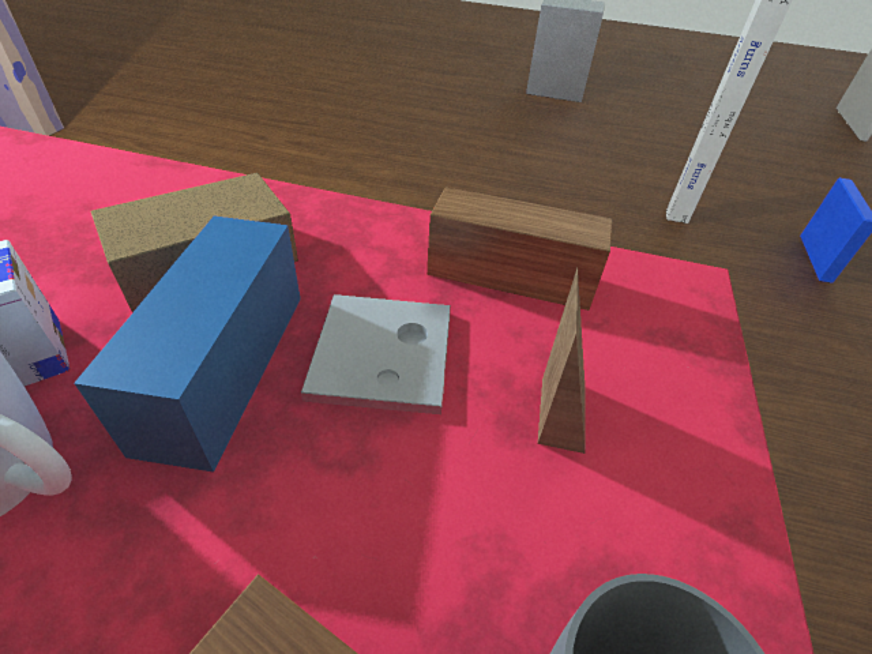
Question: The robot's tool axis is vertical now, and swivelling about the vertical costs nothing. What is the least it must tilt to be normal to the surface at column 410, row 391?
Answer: 0°

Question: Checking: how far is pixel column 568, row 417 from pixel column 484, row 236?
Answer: 14 centimeters

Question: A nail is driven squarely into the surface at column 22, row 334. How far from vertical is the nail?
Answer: 90°

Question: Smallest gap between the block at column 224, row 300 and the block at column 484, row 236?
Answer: 9 centimeters

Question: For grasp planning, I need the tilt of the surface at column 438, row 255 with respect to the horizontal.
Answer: 90°

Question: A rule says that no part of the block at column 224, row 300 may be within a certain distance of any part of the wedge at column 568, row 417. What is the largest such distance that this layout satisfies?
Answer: 17 centimeters

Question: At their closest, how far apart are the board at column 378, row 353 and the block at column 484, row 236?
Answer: 4 centimeters

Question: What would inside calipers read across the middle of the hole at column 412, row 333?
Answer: 2 centimeters

